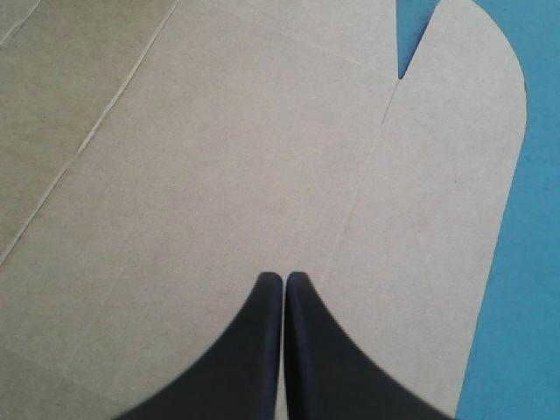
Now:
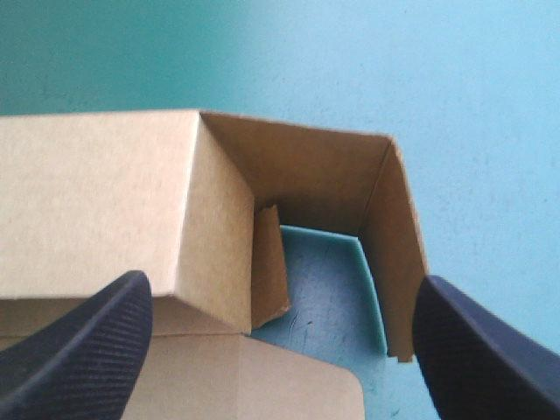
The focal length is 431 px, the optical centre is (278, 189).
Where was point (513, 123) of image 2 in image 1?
out of view
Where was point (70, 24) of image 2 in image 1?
out of view
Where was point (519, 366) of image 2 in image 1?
on the gripper
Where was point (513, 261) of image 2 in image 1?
out of view
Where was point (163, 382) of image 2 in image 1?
[138, 214]
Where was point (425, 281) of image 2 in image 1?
on the gripper
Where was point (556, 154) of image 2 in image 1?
out of view
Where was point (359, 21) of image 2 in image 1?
out of view
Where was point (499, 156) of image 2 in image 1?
out of view
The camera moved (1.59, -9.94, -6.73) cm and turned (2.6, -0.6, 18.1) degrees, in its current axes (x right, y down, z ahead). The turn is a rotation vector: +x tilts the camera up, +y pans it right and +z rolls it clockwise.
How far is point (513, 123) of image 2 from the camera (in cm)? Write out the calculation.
Same point in image 1: out of view, so can't triangulate
Estimated depth ≈ 42.7 cm
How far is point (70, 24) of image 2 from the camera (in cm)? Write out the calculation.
Same point in image 1: out of view, so can't triangulate
Estimated depth ≈ 50.5 cm
